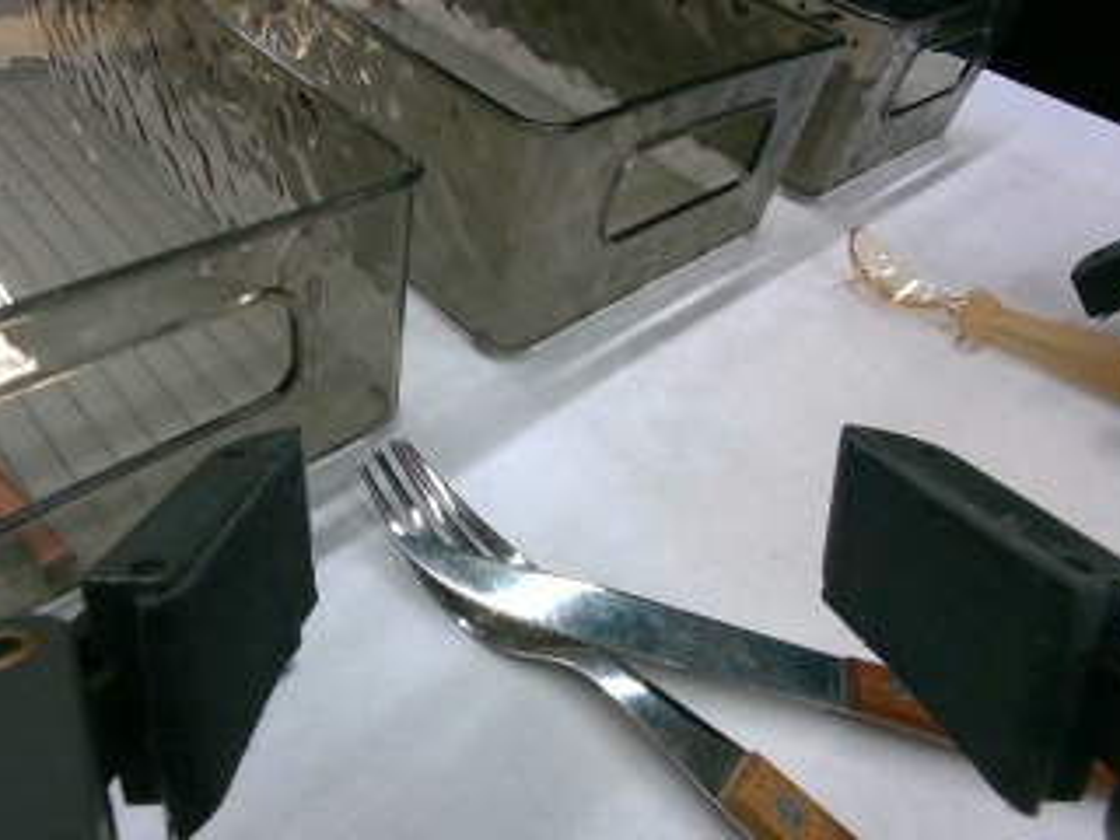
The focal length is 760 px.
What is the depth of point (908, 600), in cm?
8.3
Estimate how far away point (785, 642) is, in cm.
17.3
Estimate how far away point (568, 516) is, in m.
0.200
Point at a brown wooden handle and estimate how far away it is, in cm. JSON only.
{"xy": [764, 803], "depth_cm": 14.5}
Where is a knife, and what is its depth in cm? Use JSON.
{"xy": [621, 621], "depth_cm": 17.2}
